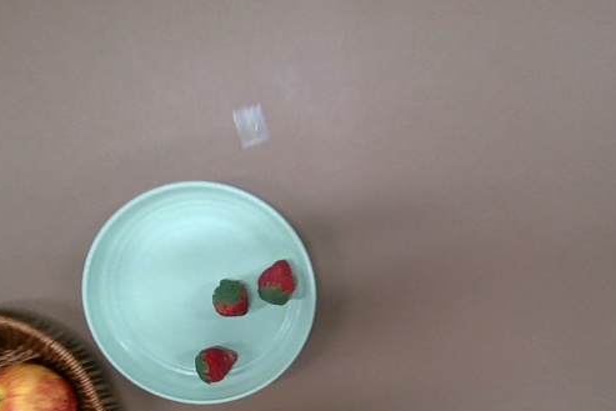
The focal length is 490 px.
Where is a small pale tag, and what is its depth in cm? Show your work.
Position in the image: (253, 125)
Edges: (245, 106), (257, 144)
Size in the image = √((257 - 245)² + (144 - 106)²) = 40 px
Actual size ≈ 3.3 cm
Depth = focal length · actual size / size in the image = 490 · 3.3 / 40 = 40.4 cm
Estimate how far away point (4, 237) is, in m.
0.422
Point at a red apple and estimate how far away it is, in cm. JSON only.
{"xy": [21, 410], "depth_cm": 37.8}
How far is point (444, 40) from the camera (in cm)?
39.9
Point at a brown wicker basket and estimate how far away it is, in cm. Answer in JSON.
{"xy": [43, 340], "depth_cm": 40.6}
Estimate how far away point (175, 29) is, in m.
0.390
